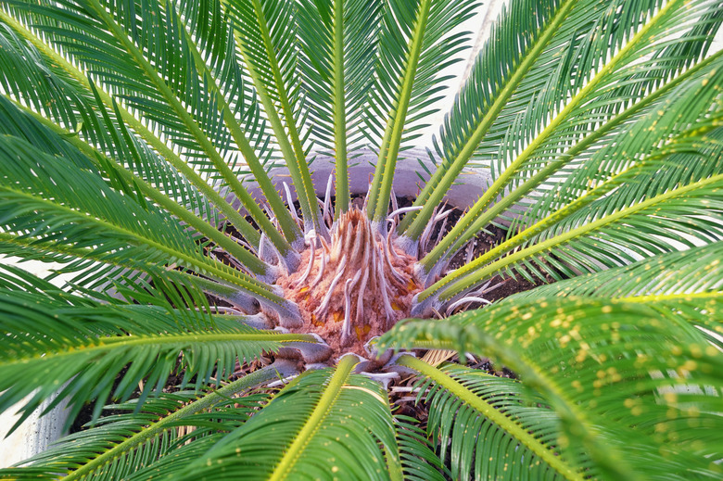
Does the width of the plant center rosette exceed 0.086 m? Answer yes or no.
yes
